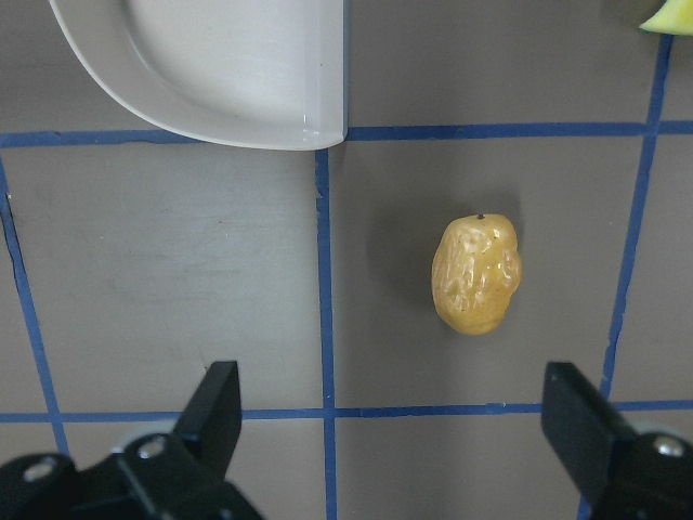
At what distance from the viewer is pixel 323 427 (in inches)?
18.14

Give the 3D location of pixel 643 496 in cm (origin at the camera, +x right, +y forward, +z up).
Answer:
(5.4, 9.2, -4.4)

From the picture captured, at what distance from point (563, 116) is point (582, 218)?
0.08 m

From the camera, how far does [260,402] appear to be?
45.0 cm

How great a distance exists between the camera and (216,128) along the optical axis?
1.141 feet

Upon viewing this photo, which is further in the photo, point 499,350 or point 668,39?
point 499,350

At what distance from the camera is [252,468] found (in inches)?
18.41

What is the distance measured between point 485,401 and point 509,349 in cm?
5.6

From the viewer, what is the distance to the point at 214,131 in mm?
345

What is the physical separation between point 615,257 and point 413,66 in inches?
8.88

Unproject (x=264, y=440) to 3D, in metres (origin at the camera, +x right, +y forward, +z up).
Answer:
(-0.080, 0.461, -0.167)

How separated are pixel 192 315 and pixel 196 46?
210 mm

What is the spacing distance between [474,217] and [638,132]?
144 mm

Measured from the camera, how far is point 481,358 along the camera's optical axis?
0.44 m

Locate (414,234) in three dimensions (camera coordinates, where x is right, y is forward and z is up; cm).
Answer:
(5.1, 40.5, 1.9)

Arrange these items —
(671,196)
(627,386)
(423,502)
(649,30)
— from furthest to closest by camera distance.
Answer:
(423,502) > (627,386) > (671,196) > (649,30)

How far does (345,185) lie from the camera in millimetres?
394

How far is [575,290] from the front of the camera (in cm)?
41.8

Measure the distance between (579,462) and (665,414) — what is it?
1.357ft

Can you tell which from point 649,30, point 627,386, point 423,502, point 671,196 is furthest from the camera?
point 423,502

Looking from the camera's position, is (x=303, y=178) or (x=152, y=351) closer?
(x=303, y=178)

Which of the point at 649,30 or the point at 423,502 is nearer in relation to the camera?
the point at 649,30

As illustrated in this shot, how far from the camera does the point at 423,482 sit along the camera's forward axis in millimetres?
478
